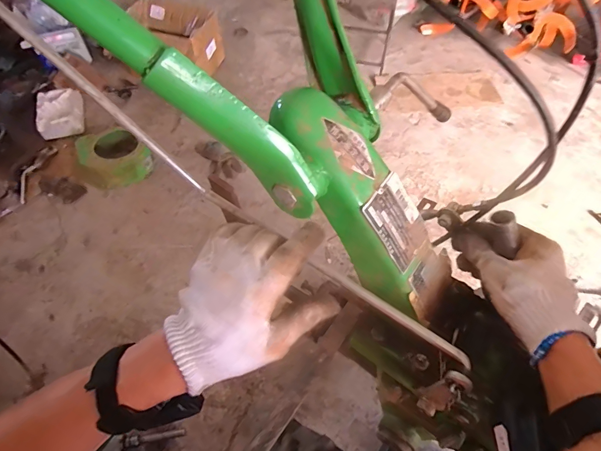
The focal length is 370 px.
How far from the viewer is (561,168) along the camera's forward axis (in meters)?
1.30

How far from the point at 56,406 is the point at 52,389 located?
0.03 m

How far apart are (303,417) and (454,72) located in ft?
4.79

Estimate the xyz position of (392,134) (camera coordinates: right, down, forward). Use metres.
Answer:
(0.330, -0.327, 1.345)

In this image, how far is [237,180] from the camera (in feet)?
3.91

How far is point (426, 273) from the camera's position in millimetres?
376

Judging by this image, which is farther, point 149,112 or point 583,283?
point 149,112

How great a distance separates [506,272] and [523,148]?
1.26m

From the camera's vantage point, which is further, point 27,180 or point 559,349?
point 27,180

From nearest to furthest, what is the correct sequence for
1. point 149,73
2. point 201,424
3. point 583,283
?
point 149,73 < point 201,424 < point 583,283

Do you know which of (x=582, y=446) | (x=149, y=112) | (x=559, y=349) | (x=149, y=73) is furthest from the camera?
(x=149, y=112)

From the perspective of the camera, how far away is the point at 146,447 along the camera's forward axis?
813mm

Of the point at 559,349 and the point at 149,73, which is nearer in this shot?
the point at 149,73

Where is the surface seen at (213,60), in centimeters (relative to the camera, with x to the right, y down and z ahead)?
(-31.4, -59.9, 135.4)

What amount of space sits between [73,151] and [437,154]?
121.1cm

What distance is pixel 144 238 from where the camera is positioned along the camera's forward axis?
106.5 cm

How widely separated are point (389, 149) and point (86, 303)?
40.63 inches

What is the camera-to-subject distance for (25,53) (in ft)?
4.05

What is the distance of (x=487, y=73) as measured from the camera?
1589mm

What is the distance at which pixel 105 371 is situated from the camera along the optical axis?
339 millimetres

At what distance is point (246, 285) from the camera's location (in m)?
0.31

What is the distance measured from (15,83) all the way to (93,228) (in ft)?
2.28

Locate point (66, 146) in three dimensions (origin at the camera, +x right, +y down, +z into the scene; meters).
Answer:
(-0.722, -0.242, 1.151)
